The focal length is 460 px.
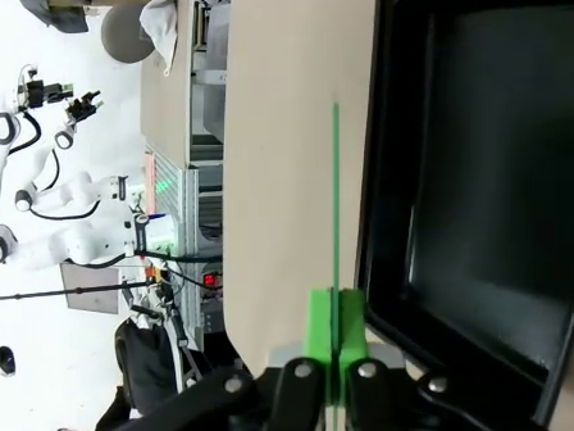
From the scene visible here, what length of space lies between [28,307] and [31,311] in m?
0.030

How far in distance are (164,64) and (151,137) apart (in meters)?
0.443

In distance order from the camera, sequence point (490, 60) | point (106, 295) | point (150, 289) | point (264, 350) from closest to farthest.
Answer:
point (490, 60) < point (264, 350) < point (150, 289) < point (106, 295)

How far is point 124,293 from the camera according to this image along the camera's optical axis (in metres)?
2.597

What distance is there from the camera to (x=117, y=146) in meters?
2.567

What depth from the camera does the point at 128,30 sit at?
160.5 centimetres

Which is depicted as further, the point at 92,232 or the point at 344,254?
the point at 92,232

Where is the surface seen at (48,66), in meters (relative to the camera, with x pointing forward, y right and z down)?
(2.355, -1.425, -0.851)

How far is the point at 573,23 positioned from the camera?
0.149 metres

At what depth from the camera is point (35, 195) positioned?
211.6 centimetres

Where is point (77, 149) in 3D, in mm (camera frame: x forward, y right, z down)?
(2495, -1238, -372)

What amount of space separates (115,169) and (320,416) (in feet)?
8.881

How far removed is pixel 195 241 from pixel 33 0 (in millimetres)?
1497

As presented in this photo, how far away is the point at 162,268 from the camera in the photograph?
1.650 meters

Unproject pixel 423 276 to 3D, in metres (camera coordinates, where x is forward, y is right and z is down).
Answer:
(0.253, 0.077, 0.035)

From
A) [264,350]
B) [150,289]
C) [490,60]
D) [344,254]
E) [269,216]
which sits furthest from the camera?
[150,289]

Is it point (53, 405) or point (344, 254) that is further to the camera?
point (53, 405)

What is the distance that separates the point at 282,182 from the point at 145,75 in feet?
6.653

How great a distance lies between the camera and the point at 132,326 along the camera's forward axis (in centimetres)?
171.8

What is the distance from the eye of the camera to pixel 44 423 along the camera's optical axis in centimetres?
265.3

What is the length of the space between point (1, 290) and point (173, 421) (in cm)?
296.1

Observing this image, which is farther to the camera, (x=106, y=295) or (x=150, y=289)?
(x=106, y=295)

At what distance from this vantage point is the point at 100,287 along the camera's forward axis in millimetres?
2093
